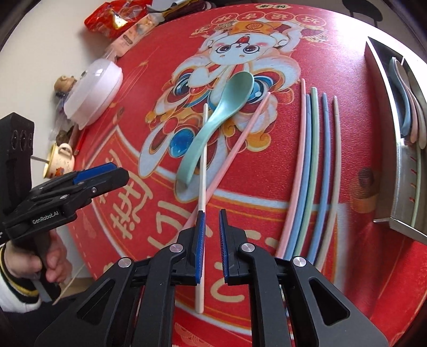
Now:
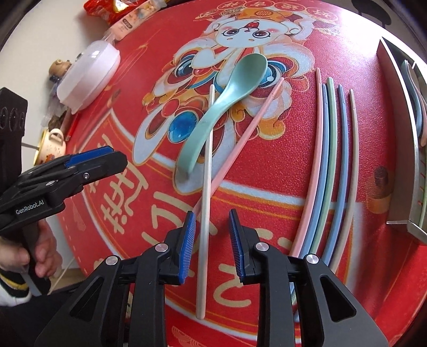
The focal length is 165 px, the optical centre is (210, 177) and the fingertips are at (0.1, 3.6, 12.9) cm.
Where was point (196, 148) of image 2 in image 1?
[192, 162]
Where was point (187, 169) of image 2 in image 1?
[185, 180]
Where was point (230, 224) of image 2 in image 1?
[219, 226]
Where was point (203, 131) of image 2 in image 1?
[198, 147]
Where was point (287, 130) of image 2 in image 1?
[272, 141]
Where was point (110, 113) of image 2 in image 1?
[116, 130]
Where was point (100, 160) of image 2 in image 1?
[106, 176]
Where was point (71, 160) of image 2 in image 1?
[78, 177]
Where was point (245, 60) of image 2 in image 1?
[234, 78]
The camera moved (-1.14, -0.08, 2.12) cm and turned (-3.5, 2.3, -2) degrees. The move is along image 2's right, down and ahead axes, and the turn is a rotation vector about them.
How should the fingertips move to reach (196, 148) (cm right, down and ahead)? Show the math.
In image 1: (192, 162)
Lens distortion: small
Corrected for the turn = (192, 162) rotated by (3.5, -2.3, 2) degrees = (186, 151)
Parallax in x = 186 - 196 = -10 px
Pixels from centre = 186 - 210 = -24 px
Depth = (focal length * move right - pixels from centre * move ahead) / parallax = (165 * (-1.14) - (-24) * 2.12) / (-10) = (-188.1 - (-50.88)) / (-10) = -137.22 / (-10) = 13.7 cm
Right of the camera = (x - centre x) * depth / focal length = (196 - 210) * 13.7 / 165 = -1.2 cm
Down from the camera = (y - centre y) * depth / focal length = (148 - 177) * 13.7 / 165 = -2.4 cm
From the fingertips = (right, down, depth) - fingertips = (-1.2, -2.4, 13.7) - (0.1, 3.6, 12.9) = (-1.3, -6.0, 0.8) cm
Between the fingers? no
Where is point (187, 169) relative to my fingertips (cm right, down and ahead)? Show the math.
In image 1: (185, 180)
Lens distortion: small
Corrected for the turn = (185, 180) rotated by (3.5, -2.3, 2) degrees = (178, 169)
Parallax in x = 178 - 187 = -9 px, too small to triangulate
Depth ~ 14.2 cm
Right of the camera = (x - centre x) * depth / focal length = (187 - 210) * 14.2 / 165 = -2.0 cm
Down from the camera = (y - centre y) * depth / focal length = (169 - 177) * 14.2 / 165 = -0.7 cm
From the fingertips = (right, down, depth) - fingertips = (-2.0, -0.7, 14.2) - (0.1, 3.6, 12.9) = (-2.1, -4.3, 1.3) cm
Between the fingers? no
